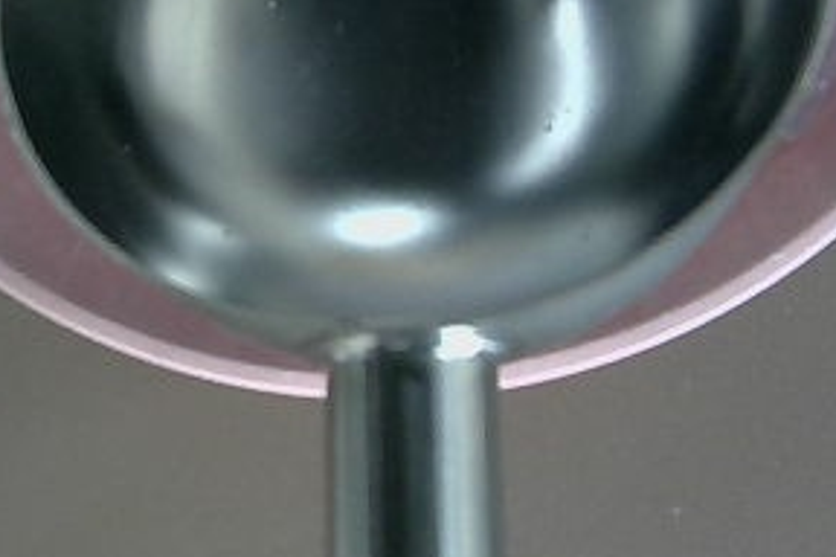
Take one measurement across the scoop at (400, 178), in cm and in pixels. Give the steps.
Physical span ≈ 6.6 cm
Edges: (1, 70), (685, 255)
Apparent span = √((685 − 1)² + (255 − 70)²) = 709 px
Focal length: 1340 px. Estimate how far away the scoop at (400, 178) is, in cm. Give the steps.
Depth = focal length × physical span ÷ apparent span = 1340 × 6.6 ÷ 709 = 12.5 cm
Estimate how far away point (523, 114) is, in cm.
11.9
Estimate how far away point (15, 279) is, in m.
0.180
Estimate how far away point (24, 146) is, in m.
0.125
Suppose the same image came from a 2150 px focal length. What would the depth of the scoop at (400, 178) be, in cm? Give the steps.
Depth = focal length × physical span ÷ apparent span = 2150 × 6.6 ÷ 709 = 20.0 cm
